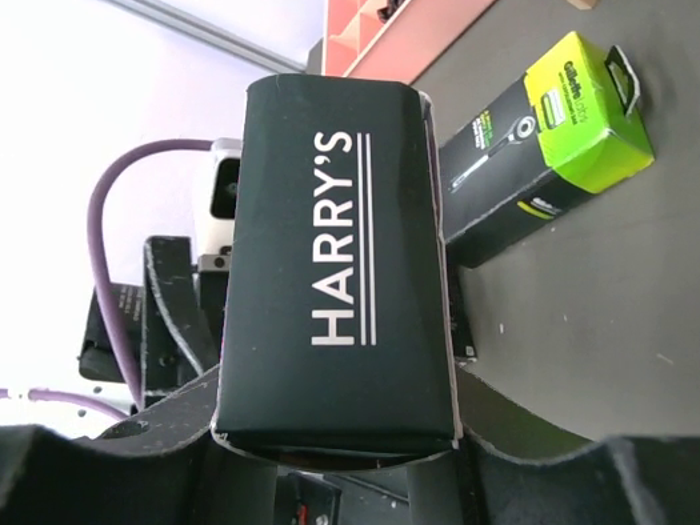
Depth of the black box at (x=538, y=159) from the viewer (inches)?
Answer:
14.5
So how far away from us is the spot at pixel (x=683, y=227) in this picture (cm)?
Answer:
31.9
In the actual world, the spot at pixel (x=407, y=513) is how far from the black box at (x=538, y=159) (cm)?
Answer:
33.1
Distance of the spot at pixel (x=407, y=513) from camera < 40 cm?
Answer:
no
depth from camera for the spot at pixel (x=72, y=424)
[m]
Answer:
0.398
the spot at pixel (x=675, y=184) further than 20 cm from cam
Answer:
yes
